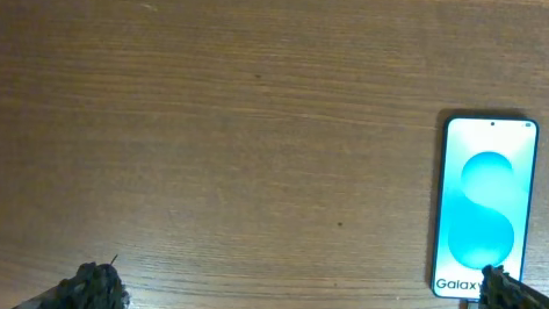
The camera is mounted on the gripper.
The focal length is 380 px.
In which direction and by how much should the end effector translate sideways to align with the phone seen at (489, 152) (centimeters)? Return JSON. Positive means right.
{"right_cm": 15.1}

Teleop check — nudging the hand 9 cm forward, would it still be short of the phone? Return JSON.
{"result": true}

